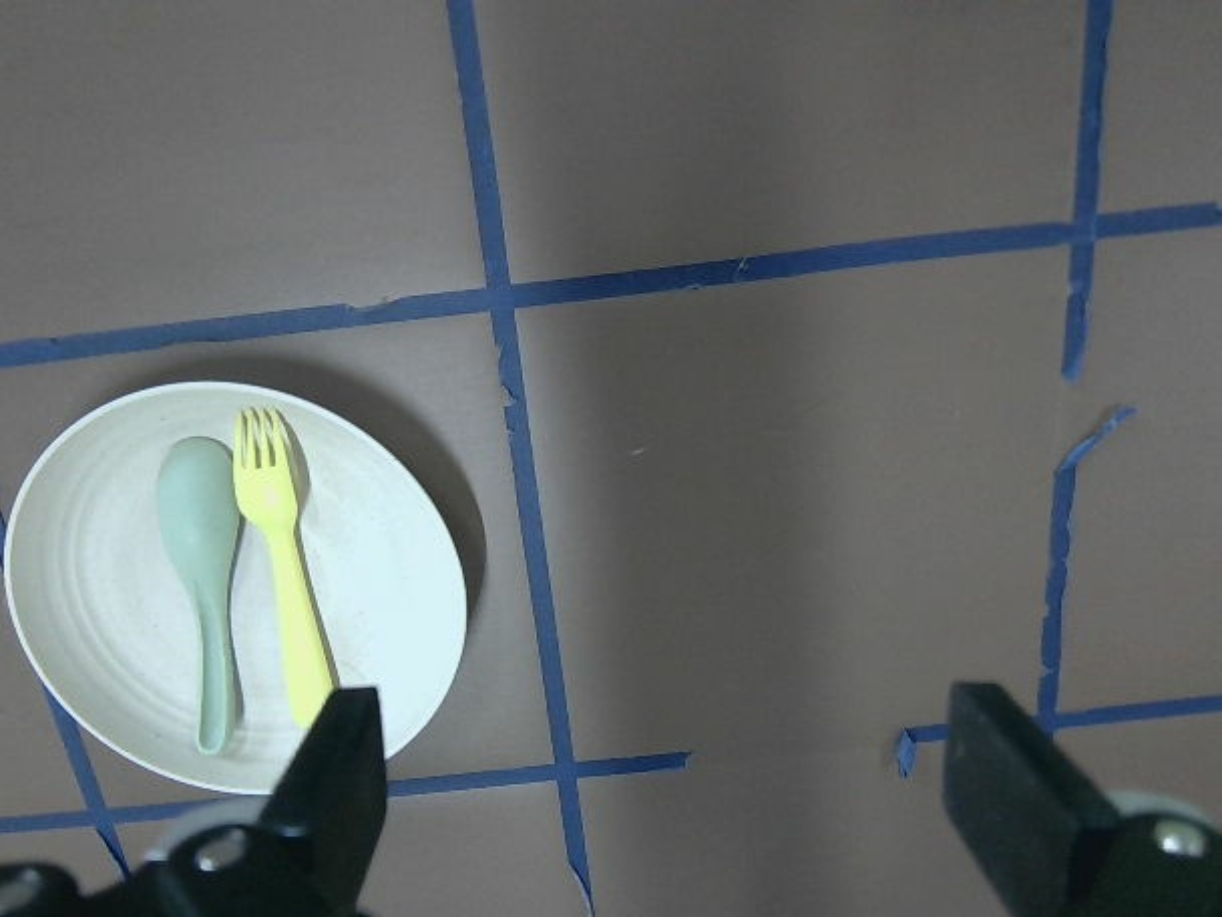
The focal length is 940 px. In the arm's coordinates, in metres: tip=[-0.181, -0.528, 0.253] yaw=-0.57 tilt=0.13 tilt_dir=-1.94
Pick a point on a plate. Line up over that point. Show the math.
Plate: at (376, 584)
Spot straight below the gripper: (619, 377)
Offset right in the picture ≈ -0.112 m
Offset up in the picture ≈ -0.094 m
Picture right, in the arm's axes = (cos(yaw), sin(yaw)) = (cos(-0.57), sin(-0.57)) = (0.842, -0.540)
Picture up, in the arm's axes = (-sin(yaw), cos(yaw)) = (0.540, 0.842)
Move = offset right · picture right + offset up · picture up = -0.112 · (0.842, -0.540) + (-0.094) · (0.540, 0.842) = (-0.145, -0.019) m
Goal = tip + move = (-0.181, -0.528) + (-0.145, -0.019) = (-0.326, -0.547) m
Length of the move = √((-0.145)² + (-0.019)²) = 0.146 m
Lined up already (within 0.02 m)? 0.146 ≥ 0.02, so no
